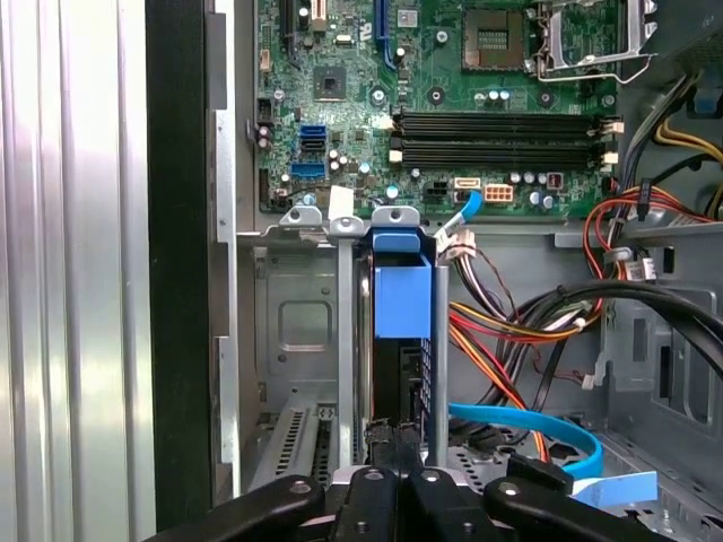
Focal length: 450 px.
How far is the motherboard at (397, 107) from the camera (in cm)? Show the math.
Physical span ≈ 24.3 cm
Endpoints: (257, 107), (615, 109)
Span in pixels = √((615 - 257)² + (109 - 107)²) = 358 px
Depth = focal length · physical span / span in pixels = 450 · 24.3 / 358 = 30.5 cm
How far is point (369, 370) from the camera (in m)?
0.17
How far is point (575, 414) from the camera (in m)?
0.33
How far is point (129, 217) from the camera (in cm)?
31.5
